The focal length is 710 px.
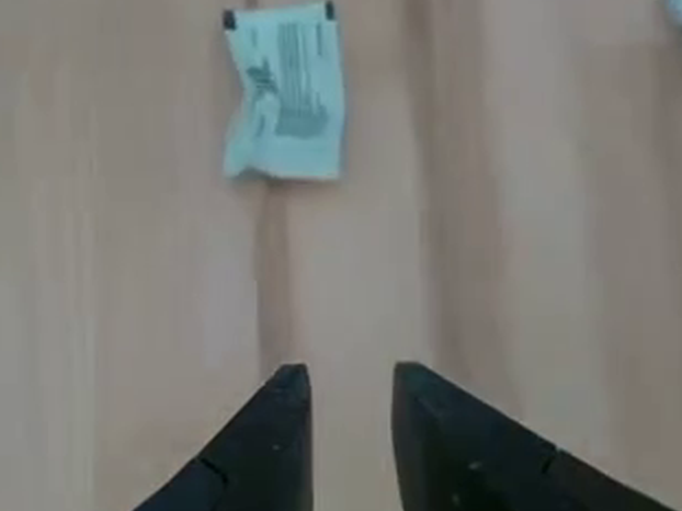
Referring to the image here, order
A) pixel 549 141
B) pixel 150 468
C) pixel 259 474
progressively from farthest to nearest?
pixel 549 141
pixel 150 468
pixel 259 474

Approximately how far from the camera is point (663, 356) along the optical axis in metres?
0.197

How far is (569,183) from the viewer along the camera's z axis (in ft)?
0.679

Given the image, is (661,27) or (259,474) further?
(661,27)

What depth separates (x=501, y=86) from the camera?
8.39 inches

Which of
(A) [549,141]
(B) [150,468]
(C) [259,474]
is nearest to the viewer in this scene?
(C) [259,474]

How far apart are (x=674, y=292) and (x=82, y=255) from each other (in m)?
0.166

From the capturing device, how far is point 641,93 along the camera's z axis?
0.699 feet

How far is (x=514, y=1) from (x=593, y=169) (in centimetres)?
5.7

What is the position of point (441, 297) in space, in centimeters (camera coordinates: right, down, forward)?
(2.7, 1.2, 20.0)

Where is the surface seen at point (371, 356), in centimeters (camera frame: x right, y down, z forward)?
(0.8, 2.8, 19.6)

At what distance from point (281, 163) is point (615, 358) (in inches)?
4.13

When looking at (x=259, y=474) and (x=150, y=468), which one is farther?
(x=150, y=468)

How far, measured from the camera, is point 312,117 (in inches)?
8.08

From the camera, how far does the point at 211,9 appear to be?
218 millimetres

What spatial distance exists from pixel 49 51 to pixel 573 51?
0.522 feet

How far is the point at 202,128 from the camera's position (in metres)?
0.210

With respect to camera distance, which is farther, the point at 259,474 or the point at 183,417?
the point at 183,417

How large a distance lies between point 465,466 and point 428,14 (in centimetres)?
17.2

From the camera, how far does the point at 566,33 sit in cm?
21.7

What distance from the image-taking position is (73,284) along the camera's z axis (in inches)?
7.84

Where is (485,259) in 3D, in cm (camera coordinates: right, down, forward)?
(4.0, 0.1, 20.2)

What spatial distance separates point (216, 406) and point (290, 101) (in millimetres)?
89
